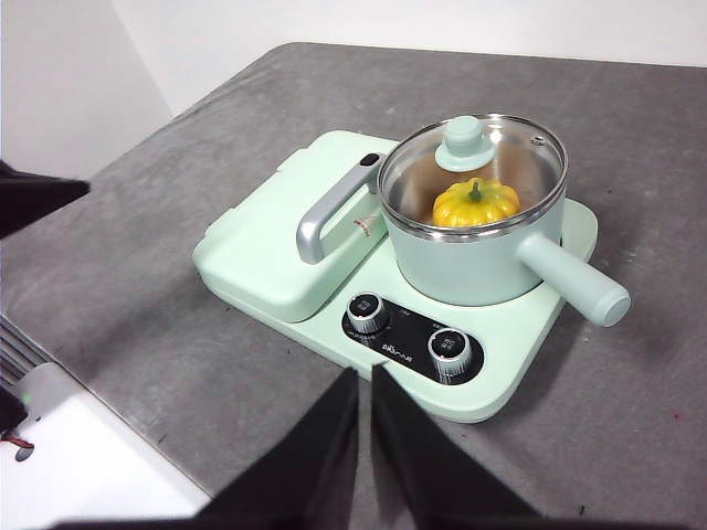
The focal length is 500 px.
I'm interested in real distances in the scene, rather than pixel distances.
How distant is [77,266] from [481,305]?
570mm

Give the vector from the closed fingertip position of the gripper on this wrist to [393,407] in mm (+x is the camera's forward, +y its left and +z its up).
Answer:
(-26, -5, 1)

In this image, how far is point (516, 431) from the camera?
40.4 centimetres

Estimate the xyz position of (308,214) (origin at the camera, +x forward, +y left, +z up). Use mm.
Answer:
(460, 50, 45)

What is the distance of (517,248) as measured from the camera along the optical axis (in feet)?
1.255

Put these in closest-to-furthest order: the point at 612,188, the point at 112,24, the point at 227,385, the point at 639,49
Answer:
the point at 227,385 → the point at 612,188 → the point at 639,49 → the point at 112,24

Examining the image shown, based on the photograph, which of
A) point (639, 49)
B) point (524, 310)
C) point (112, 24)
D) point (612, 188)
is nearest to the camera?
point (524, 310)

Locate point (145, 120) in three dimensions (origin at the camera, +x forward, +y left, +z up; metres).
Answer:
(1.526, 0.661, 0.436)

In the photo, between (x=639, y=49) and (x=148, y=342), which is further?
(x=639, y=49)

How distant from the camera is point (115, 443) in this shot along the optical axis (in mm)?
484

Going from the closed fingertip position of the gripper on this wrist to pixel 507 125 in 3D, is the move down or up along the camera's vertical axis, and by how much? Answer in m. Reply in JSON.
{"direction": "up", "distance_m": 0.151}

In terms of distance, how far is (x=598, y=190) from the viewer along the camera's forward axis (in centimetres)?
56.5

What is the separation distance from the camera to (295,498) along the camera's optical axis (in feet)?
0.229

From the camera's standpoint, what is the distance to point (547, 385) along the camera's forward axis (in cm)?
42.4

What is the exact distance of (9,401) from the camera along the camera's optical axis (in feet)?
1.682

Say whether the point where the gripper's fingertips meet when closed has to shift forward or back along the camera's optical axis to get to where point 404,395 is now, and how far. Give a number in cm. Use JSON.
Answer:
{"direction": "back", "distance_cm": 2.1}

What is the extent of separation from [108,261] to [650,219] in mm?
672

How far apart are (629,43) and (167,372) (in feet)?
2.463

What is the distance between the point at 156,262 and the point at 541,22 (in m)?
0.668

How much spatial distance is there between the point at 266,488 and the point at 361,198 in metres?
0.433

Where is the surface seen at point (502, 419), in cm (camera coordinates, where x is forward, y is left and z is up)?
(41.3, -11.5, -12.9)

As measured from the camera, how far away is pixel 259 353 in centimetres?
52.0

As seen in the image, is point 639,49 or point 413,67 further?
point 413,67

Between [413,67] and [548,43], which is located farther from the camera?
[413,67]

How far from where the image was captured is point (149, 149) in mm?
897

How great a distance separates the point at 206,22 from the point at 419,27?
1.959 feet

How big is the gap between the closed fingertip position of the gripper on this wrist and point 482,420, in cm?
29.1
